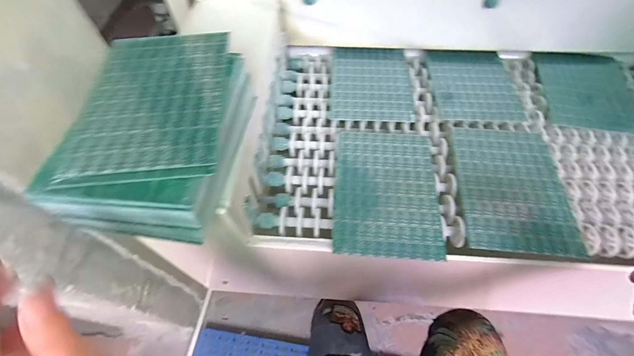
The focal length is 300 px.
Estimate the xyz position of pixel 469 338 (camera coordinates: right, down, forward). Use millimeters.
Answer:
(310, 326, 613)

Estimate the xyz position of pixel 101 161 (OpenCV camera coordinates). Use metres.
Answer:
(-0.192, -0.014, 0.270)

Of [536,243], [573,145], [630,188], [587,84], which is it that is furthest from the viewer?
[587,84]

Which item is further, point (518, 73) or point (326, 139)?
point (518, 73)

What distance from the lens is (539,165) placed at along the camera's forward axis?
1.448ft

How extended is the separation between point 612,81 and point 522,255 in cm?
42.7

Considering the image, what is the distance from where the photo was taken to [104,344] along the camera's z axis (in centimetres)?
113.7

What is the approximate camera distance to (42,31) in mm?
513

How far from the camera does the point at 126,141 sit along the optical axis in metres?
0.281

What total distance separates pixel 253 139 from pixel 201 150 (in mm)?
140

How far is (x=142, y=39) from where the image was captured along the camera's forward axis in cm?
37.3

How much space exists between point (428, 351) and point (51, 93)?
36.41 inches

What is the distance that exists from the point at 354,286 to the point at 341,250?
352 millimetres

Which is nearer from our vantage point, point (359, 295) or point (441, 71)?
point (441, 71)

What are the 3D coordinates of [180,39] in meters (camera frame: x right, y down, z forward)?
(-0.166, -0.170, 0.370)

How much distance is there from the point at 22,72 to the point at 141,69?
31.3 centimetres

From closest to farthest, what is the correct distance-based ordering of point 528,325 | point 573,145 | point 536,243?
point 536,243, point 573,145, point 528,325

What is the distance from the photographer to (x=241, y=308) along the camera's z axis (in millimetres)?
1225

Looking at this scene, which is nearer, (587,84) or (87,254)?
(587,84)

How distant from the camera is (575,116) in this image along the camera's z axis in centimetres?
50.5

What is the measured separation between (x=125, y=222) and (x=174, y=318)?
915 mm

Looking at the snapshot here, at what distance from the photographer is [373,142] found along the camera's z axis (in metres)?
0.473

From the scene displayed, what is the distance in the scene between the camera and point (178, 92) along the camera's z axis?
318mm
